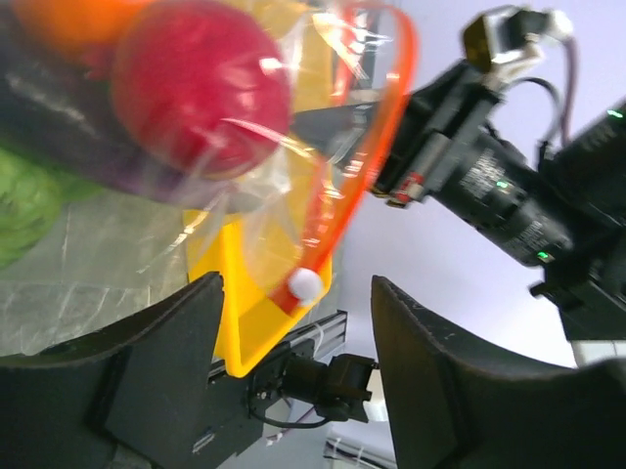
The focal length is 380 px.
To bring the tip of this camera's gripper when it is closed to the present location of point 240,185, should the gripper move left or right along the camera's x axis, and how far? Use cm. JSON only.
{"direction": "left", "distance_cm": 2.7}

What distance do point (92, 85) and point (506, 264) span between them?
2.480ft

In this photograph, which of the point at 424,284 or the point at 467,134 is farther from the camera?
the point at 424,284

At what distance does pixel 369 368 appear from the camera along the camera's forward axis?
0.534 m

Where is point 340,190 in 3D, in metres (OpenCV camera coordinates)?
(0.013, -0.021, 0.173)

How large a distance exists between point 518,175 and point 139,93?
230mm

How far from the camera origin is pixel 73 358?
0.065 metres

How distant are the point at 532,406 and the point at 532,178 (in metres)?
0.249

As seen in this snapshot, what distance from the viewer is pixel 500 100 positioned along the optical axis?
0.237 m

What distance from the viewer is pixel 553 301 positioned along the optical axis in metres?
0.270

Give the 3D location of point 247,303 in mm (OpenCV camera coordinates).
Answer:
(-81, 85, 491)

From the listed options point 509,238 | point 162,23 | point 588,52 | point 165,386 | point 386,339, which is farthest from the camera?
point 588,52

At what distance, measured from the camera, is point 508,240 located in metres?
0.266

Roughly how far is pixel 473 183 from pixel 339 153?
11.9cm

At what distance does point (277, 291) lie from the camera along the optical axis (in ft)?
0.561

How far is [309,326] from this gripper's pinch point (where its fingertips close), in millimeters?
564

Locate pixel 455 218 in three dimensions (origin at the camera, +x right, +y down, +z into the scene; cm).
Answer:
(29.3, -3.8, 77.8)

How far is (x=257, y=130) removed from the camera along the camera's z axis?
0.161 m

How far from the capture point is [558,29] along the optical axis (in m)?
0.246

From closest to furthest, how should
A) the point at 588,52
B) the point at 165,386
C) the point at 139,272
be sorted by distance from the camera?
1. the point at 165,386
2. the point at 139,272
3. the point at 588,52

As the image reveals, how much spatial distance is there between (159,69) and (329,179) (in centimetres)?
8.2

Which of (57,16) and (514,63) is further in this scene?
(514,63)

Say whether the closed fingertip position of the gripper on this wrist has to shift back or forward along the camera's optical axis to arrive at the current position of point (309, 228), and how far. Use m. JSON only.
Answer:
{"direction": "forward", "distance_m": 0.028}

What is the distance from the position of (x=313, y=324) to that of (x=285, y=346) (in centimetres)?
12.9

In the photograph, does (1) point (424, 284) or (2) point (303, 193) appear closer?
(2) point (303, 193)

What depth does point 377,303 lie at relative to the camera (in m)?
0.135

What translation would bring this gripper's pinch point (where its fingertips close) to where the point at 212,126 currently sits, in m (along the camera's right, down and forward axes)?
(-0.034, -0.062, 0.005)
